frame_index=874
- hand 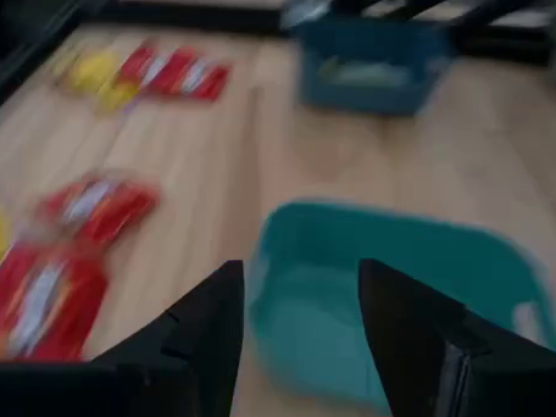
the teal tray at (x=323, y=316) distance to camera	254 millimetres
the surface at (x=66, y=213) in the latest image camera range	269 millimetres
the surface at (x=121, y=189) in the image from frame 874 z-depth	299 millimetres
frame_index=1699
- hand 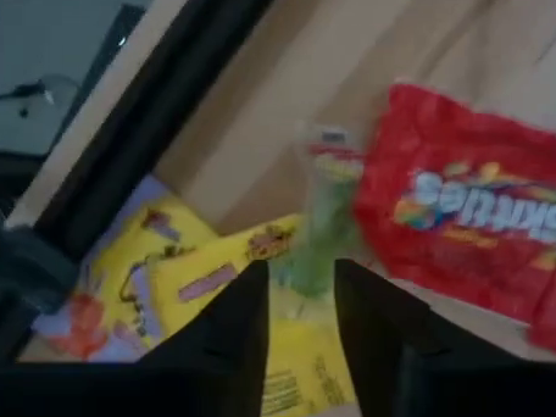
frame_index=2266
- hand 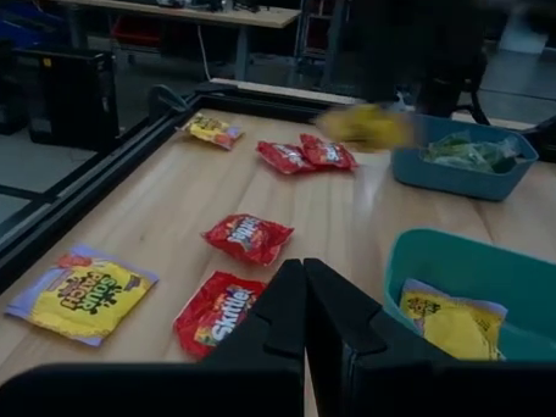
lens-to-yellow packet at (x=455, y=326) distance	253 millimetres
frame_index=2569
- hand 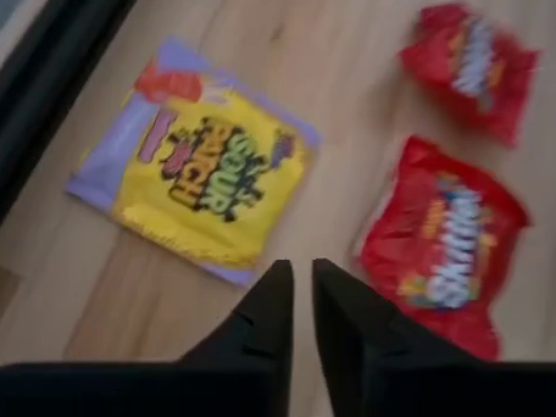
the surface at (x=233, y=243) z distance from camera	147 millimetres
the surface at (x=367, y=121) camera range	183 millimetres
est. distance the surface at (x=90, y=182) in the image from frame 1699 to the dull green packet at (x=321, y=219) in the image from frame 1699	89 millimetres
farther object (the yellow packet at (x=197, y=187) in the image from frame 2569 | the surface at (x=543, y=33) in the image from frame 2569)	the surface at (x=543, y=33) in the image from frame 2569
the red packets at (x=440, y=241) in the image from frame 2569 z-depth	160 millimetres
